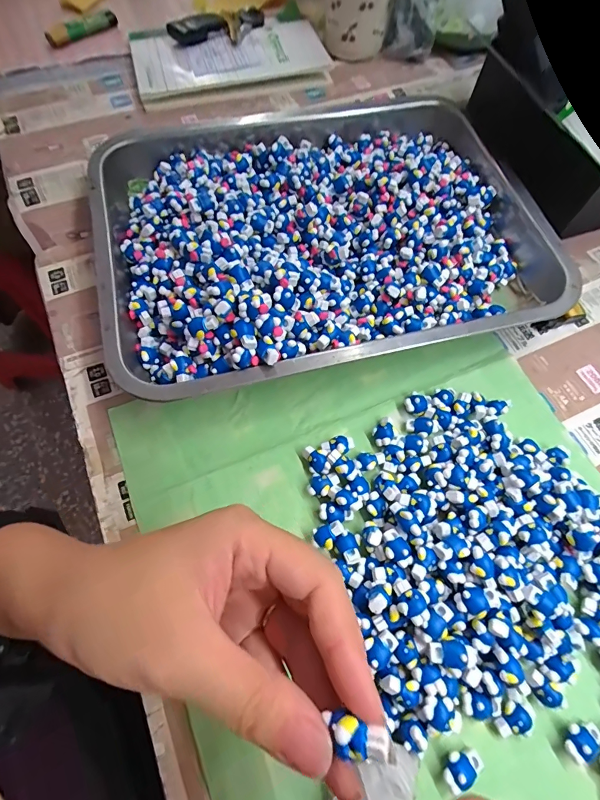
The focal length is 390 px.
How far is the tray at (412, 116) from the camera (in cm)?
32.8
